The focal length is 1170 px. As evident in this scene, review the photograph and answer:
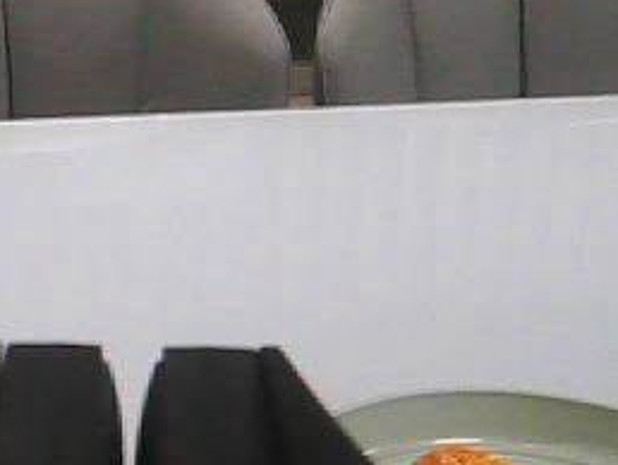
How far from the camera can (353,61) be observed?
1110 mm

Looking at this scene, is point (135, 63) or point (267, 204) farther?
point (135, 63)

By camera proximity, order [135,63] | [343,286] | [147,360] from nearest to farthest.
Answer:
[147,360], [343,286], [135,63]

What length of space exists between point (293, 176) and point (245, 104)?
0.323 metres

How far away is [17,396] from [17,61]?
3.479ft

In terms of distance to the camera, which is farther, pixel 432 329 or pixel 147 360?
pixel 432 329

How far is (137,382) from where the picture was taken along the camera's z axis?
51.8cm

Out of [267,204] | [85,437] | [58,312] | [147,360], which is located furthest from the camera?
[267,204]

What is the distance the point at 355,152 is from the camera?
81.6 cm

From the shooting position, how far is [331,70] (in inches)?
43.28

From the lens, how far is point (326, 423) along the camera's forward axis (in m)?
0.101

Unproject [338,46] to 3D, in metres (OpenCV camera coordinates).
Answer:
(0.028, -0.173, 1.099)

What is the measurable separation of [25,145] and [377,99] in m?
0.440

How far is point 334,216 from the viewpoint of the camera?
707 mm

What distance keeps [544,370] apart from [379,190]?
0.736ft

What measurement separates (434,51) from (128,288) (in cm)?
67.6

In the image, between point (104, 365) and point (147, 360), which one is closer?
point (104, 365)

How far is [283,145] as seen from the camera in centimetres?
82.0

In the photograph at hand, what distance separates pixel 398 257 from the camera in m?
0.657

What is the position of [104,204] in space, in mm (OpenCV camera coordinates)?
(-124, -16, 705)

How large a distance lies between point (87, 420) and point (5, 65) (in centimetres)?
106.6

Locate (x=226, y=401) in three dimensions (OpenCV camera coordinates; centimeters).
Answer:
(-0.7, 1.5, 10.6)

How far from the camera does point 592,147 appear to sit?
2.777ft
